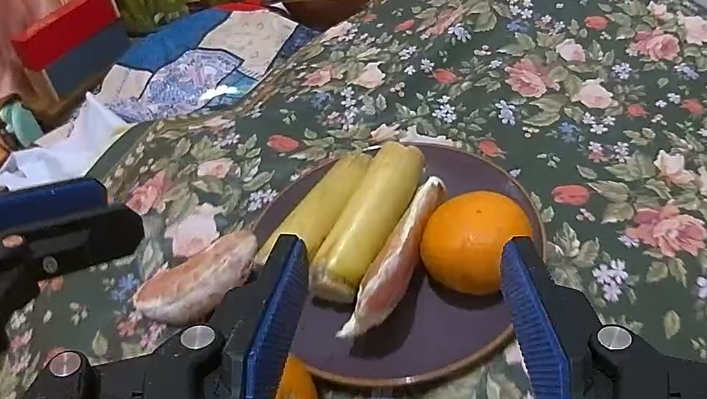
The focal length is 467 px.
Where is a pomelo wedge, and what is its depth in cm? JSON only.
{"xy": [394, 256], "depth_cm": 23.3}
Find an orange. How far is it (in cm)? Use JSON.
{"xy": [474, 242], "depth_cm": 24.0}
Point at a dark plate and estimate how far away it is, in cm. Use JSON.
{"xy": [413, 345], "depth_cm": 23.7}
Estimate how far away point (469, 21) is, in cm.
51.6
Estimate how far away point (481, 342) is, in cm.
22.4
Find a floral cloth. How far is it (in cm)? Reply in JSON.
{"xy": [638, 118], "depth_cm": 38.3}
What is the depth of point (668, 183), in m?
0.316
